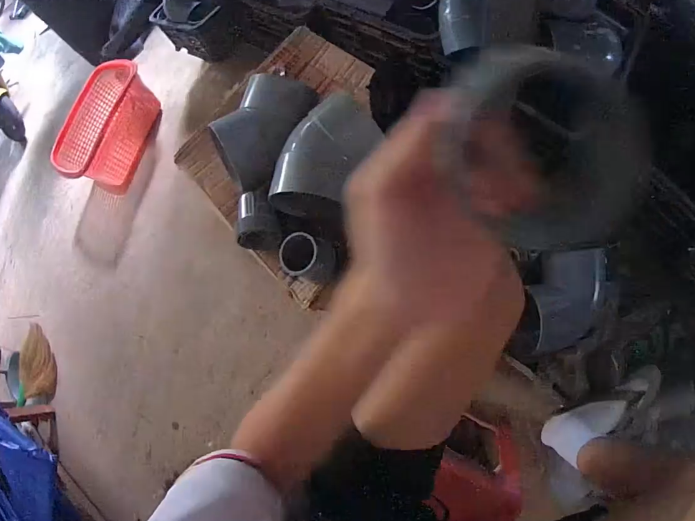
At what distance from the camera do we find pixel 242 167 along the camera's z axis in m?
0.66

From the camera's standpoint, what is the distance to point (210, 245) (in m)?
1.11

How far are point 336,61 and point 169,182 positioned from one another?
769mm

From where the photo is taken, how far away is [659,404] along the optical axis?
21.54 inches

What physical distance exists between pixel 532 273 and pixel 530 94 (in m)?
0.32

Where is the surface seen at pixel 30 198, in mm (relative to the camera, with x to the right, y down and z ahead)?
(-1637, -286, 1435)

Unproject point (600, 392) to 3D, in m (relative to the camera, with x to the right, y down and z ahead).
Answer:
(0.491, 0.269, 0.600)

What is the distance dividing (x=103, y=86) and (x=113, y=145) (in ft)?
0.90

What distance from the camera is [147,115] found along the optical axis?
115.9 cm

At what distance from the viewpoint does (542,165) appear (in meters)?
0.58

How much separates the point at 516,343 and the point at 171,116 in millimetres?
1355

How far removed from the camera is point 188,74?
1284 millimetres

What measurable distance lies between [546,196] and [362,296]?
51.6 cm

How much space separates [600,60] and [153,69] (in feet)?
5.29

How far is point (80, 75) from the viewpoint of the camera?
5.094 feet

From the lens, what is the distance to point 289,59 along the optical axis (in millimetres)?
765

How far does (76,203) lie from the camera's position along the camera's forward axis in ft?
4.25

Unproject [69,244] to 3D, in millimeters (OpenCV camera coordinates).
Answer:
(-1153, -51, 1270)
